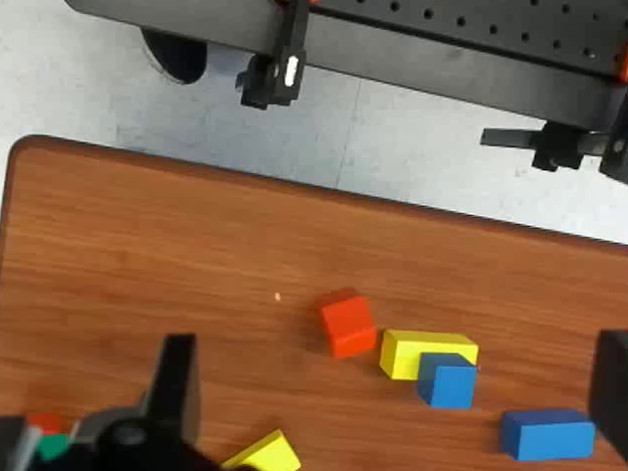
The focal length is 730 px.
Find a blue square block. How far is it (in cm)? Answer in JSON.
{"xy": [546, 434], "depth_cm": 55.0}
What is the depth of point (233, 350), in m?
0.526
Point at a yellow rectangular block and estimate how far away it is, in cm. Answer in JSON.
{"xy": [405, 343], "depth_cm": 51.9}
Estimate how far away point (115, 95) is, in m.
1.192
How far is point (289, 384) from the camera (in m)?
0.538
